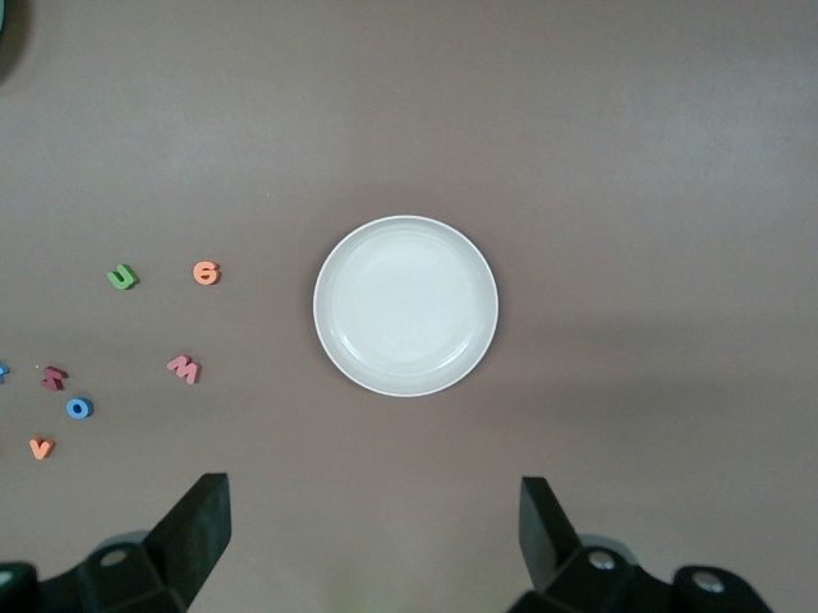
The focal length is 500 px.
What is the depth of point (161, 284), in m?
0.552
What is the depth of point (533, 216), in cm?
53.6
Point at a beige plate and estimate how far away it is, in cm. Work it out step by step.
Pixel: (405, 305)
Edge pixels: (313, 306), (497, 306)
Apparent size = 497 − 313 = 184 px
Physical size ≈ 19.8 cm
Distance from the camera = focal length × physical size ÷ apparent size = 500 × 19.8 ÷ 184 = 53.8 cm
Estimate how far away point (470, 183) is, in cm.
53.0
